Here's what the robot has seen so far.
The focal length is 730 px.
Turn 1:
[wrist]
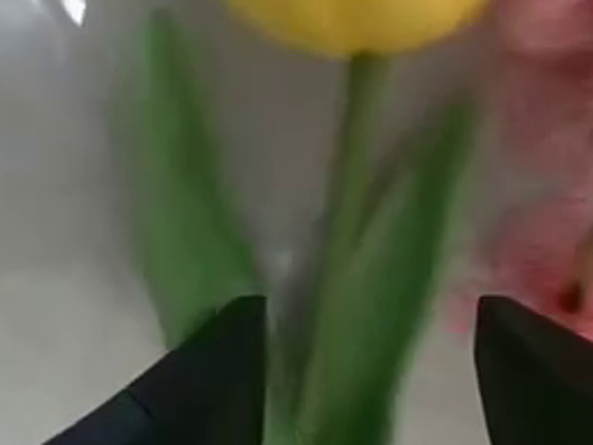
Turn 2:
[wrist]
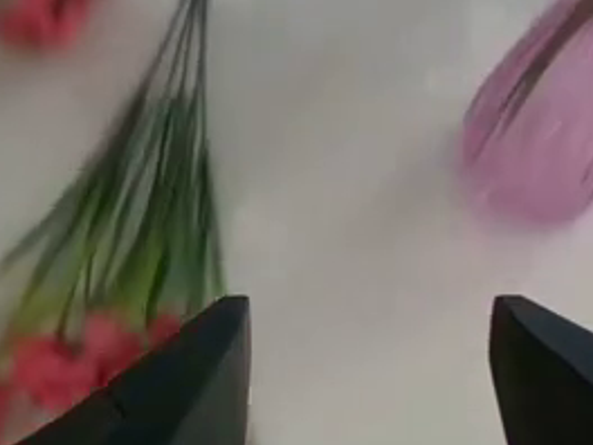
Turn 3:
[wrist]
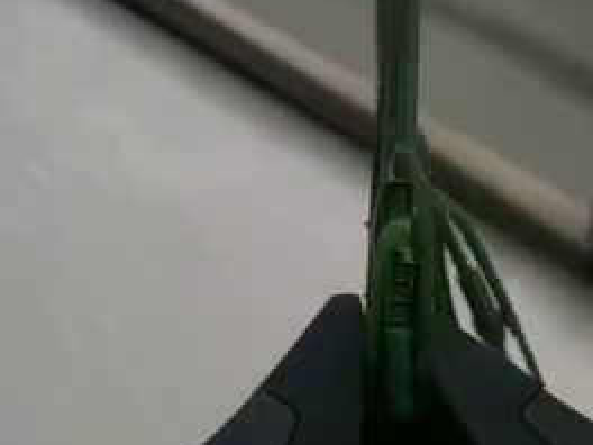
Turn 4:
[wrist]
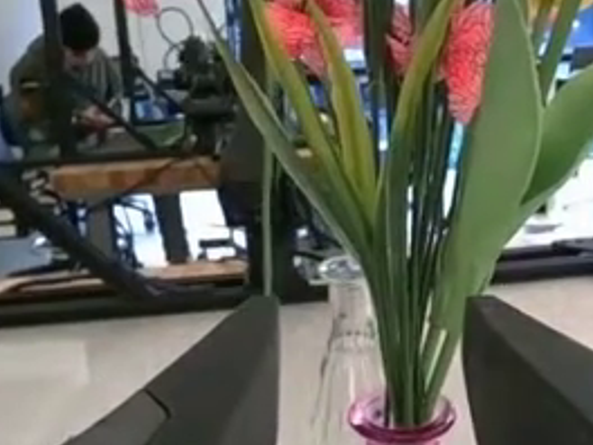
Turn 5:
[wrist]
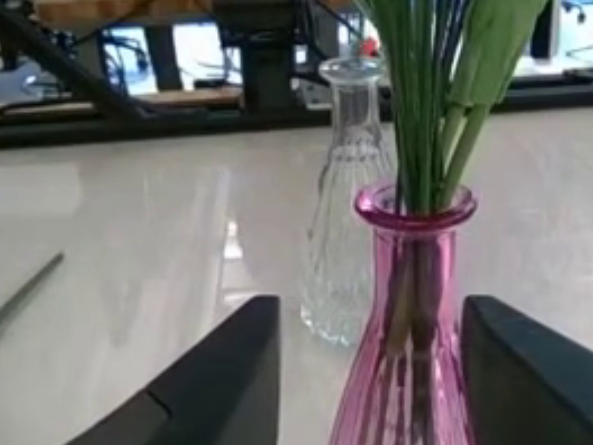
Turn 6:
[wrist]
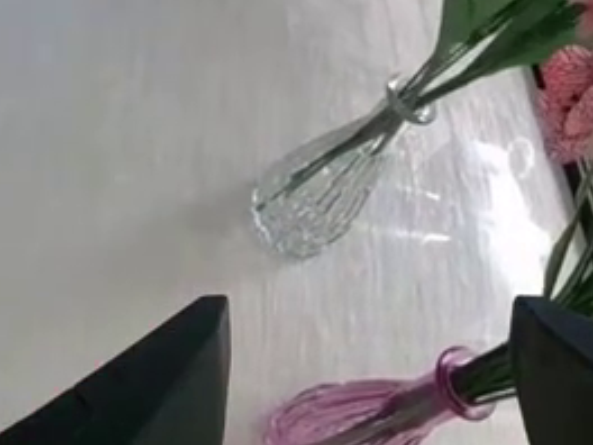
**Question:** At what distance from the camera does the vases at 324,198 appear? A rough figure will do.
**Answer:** 488 mm

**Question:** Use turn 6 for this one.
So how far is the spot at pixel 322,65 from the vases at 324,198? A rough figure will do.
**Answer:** 189 mm

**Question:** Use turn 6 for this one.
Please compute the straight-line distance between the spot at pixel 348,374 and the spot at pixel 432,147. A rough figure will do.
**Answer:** 246 mm

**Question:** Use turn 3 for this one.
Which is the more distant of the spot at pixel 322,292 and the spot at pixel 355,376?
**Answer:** the spot at pixel 322,292

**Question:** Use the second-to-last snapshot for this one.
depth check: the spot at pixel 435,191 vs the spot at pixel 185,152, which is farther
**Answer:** the spot at pixel 185,152

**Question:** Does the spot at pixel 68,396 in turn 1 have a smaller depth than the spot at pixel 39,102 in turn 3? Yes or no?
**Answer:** yes

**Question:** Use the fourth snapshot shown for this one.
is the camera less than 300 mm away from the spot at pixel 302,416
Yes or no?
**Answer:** no

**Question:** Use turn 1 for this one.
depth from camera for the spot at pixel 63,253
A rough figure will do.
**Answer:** 130 mm

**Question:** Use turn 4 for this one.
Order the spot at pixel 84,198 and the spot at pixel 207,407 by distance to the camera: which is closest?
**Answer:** the spot at pixel 207,407

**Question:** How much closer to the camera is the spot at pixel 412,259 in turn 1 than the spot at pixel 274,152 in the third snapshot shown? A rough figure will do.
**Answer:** 289 mm

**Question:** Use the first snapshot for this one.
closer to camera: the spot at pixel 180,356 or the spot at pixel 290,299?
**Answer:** the spot at pixel 180,356

